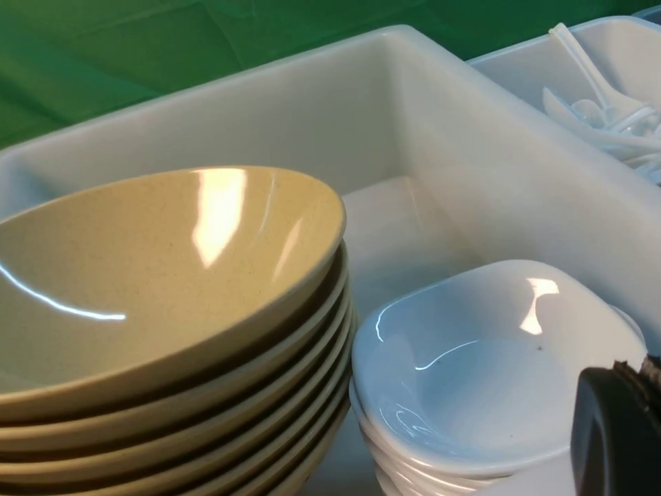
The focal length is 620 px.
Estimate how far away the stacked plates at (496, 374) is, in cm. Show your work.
Real size ≈ 13.6 cm
Opposite edges: (358, 423), (637, 325)
Size in pixels = √((637 - 358)² + (423 - 325)²) = 296 px
Depth = focal length · real size / size in pixels = 620 · 13.6 / 296 = 28.5 cm
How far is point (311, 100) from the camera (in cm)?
59.9
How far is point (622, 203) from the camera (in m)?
0.313
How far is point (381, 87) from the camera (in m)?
0.611
